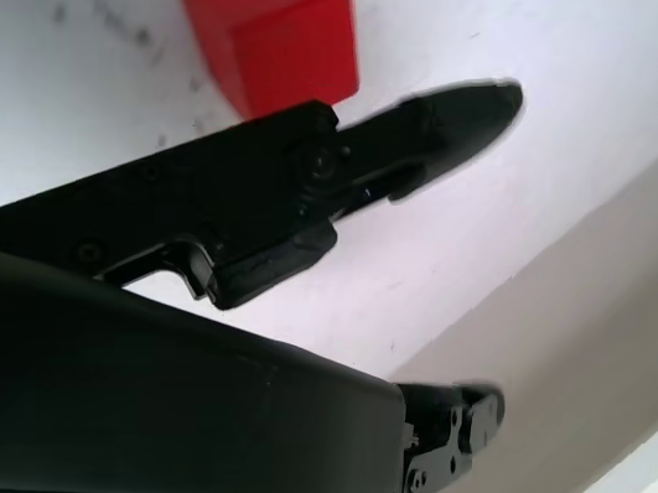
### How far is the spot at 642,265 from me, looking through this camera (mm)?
876

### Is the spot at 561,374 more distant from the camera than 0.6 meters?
yep

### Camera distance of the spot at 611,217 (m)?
0.723

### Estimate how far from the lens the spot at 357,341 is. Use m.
0.506

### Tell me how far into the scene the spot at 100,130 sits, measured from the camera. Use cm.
20.7

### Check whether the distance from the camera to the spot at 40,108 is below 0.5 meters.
yep

